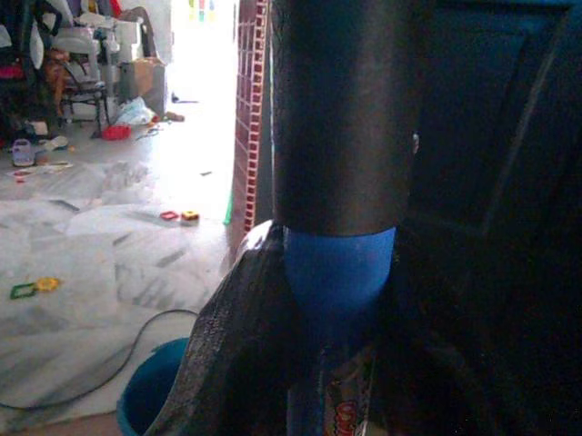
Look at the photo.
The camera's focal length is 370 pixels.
Farther one, point (298, 261) or point (526, 90)?
[A] point (526, 90) [B] point (298, 261)
[A]

Say how far point (237, 111) is from point (298, 261).
[A] 47.6 centimetres [B] 27.3 centimetres [C] 83.1 centimetres [D] 145.2 centimetres
[C]

Distance, point (526, 90) to point (554, 117)?
[A] 5.6 centimetres [B] 2.6 centimetres
[A]

What's the depth to point (237, 111)?
[A] 19.9 centimetres [B] 41.2 centimetres [C] 85.1 centimetres
[C]

What distance is point (563, 38) from the camera at?
[A] 24.6 centimetres [B] 104.9 centimetres [C] 11.9 centimetres [D] 50.8 centimetres
[D]

What's the range from the camera to point (554, 117)?
[A] 80.4 centimetres [B] 36.3 centimetres [C] 119.7 centimetres [D] 54.0 centimetres
[D]

Tell me: point (250, 39) or point (125, 317), which is nearer the camera?
[A] point (250, 39) [B] point (125, 317)
[A]

dist point (250, 39) to point (563, 38)?
[A] 98.8 centimetres [B] 51.2 centimetres [C] 190.6 centimetres [D] 26.5 centimetres
[B]

